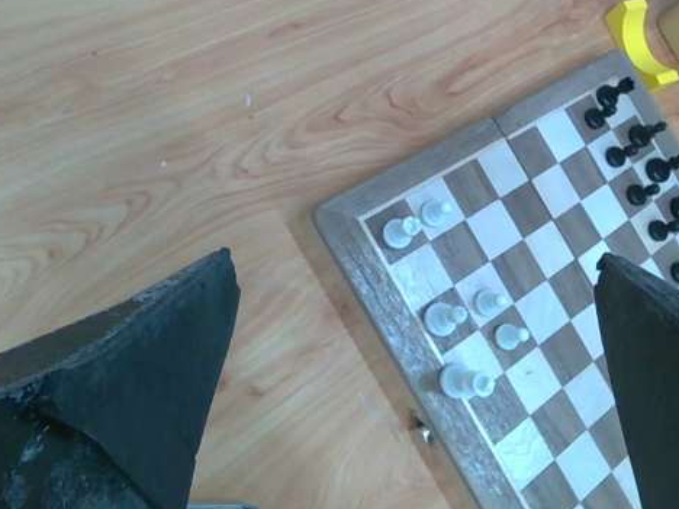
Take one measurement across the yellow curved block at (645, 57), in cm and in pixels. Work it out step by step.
Physical size ≈ 7.5 cm
Opposite edges: (622, 4), (659, 87)
Size in pixels = √((659 - 622)² + (87 - 4)²) = 91 px
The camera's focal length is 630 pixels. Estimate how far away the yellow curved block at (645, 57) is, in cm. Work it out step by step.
Distance from the camera = focal length · physical size / size in pixels = 630 · 7.5 / 91 = 51.9 cm
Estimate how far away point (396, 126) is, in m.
0.425
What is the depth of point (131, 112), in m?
0.360
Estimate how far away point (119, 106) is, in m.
0.358
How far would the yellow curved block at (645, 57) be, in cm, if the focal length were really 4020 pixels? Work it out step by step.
Distance from the camera = focal length · physical size / size in pixels = 4020 · 7.5 / 91 = 331.3 cm
